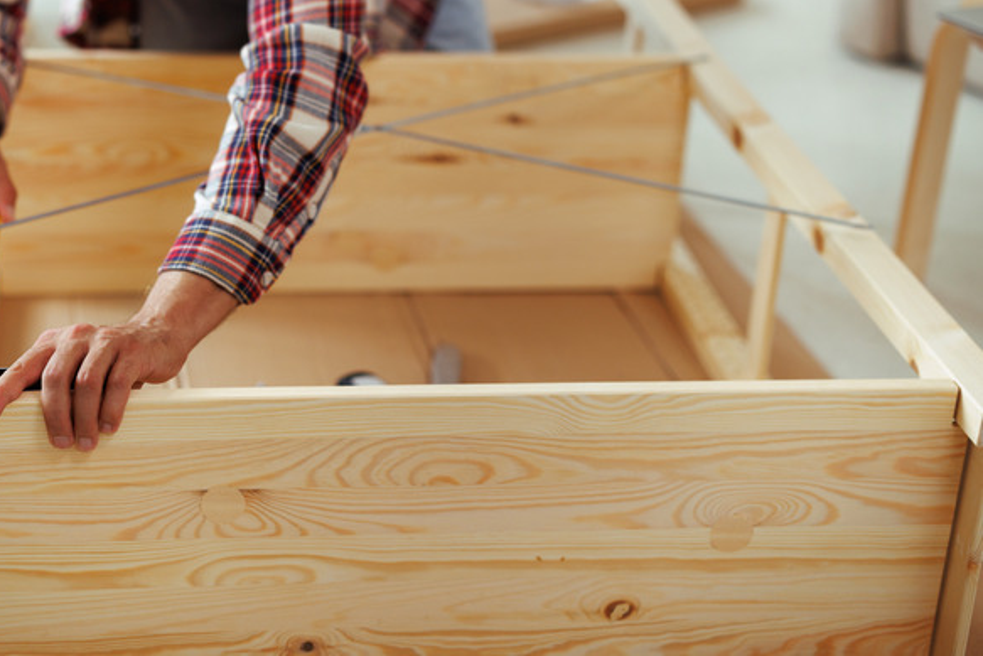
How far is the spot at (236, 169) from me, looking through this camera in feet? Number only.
5.3

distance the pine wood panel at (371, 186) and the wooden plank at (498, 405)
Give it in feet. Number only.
2.3

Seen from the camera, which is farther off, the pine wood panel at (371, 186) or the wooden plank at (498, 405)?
pine wood panel

